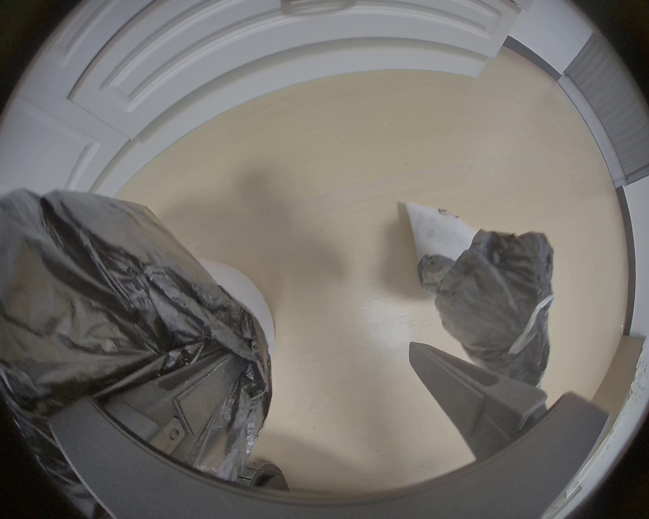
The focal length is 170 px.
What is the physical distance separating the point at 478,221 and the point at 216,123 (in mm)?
484

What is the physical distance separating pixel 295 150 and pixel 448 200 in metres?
0.23

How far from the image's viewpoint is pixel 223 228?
0.24 meters

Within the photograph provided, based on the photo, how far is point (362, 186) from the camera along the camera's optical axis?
222mm

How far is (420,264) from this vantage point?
0.19 metres

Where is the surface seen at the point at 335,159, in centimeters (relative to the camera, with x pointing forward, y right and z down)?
(22.7, 1.5, -14.2)

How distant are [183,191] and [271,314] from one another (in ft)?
0.88

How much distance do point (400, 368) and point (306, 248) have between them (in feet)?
0.67

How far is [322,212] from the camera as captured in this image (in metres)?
0.23

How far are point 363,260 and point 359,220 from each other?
0.170ft

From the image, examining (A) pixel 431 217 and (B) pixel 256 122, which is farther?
(B) pixel 256 122

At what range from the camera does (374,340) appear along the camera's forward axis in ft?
0.67

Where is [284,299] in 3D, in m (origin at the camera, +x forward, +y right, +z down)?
(0.221, -0.052, 0.051)

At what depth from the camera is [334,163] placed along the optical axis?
0.744 ft

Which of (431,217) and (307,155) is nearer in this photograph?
(431,217)

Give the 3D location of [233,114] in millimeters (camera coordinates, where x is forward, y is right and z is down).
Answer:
(250, -174, -279)

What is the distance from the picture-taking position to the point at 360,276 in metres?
0.21

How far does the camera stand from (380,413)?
19.5 cm

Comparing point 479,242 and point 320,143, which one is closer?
point 479,242

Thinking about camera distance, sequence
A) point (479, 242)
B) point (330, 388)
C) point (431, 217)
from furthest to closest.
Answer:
point (330, 388) → point (431, 217) → point (479, 242)

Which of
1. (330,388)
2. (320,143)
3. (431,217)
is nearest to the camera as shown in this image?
(431,217)

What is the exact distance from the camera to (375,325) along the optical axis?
0.21m

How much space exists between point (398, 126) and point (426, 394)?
1.336 feet
